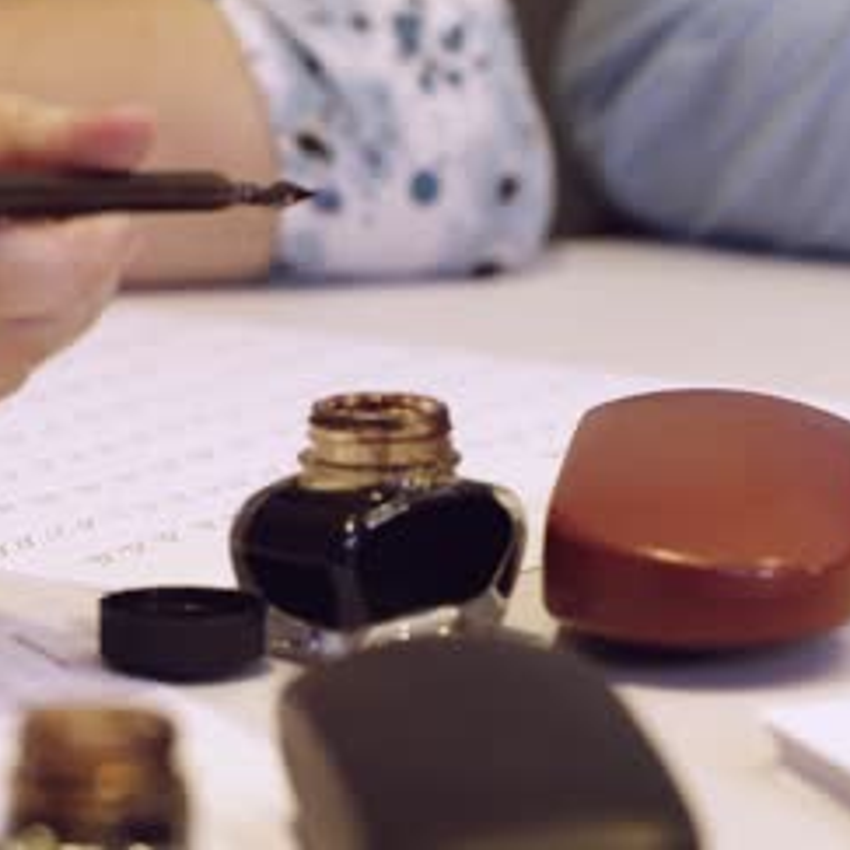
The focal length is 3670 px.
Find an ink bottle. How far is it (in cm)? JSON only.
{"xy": [376, 533], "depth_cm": 73.3}
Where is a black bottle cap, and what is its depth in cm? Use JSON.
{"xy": [180, 631], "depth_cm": 73.0}
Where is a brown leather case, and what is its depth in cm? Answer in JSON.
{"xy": [711, 522], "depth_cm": 73.5}
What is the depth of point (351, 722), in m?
0.615
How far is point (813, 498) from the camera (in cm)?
75.0
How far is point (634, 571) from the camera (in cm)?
72.8
